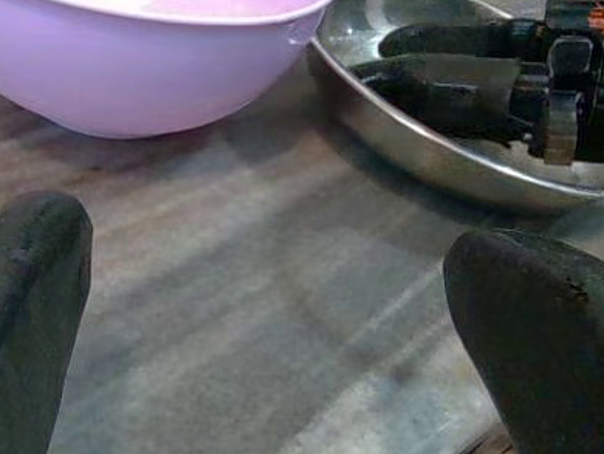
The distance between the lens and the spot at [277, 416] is 15.2 cm.
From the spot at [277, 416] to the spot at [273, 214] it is 7.4 cm.
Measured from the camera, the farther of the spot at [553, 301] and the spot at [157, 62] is the spot at [157, 62].
